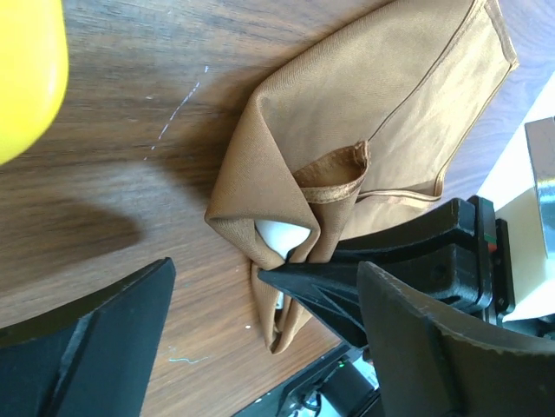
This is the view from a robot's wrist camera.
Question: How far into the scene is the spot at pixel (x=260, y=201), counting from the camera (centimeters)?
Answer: 13.3 cm

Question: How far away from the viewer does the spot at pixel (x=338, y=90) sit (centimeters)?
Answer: 18.7 cm

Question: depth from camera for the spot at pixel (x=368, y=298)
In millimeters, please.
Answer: 129 mm

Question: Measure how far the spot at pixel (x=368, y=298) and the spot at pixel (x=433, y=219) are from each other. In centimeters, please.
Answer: 6.4 cm

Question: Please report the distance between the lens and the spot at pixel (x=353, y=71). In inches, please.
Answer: 7.3 in

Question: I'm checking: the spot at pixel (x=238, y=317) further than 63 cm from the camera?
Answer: no

